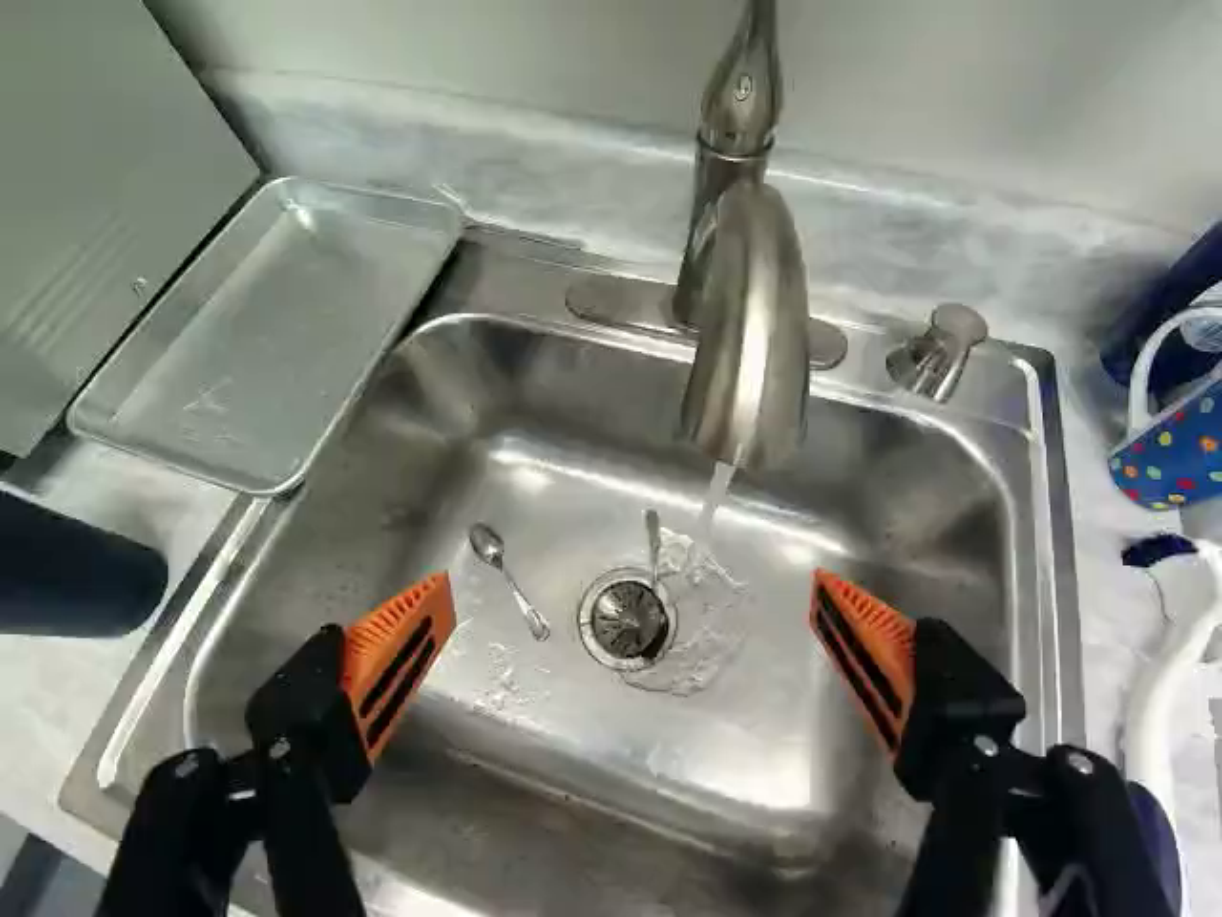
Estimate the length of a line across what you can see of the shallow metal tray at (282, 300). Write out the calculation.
Actual size: about 31.8 cm
Edges: (172, 465), (356, 190)
Apparent size = sqrt((356 - 172)^2 + (465 - 190)^2) = 331 px
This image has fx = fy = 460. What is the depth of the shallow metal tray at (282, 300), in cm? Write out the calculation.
Depth = focal length * actual size / apparent size = 460 * 31.8 / 331 = 44.2 cm
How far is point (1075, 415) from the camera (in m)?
0.384
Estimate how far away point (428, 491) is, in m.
0.514
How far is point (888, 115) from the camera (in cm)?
33.5
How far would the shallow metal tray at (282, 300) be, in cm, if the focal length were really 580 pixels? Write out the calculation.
Depth = focal length * actual size / apparent size = 580 * 31.8 / 331 = 55.7 cm
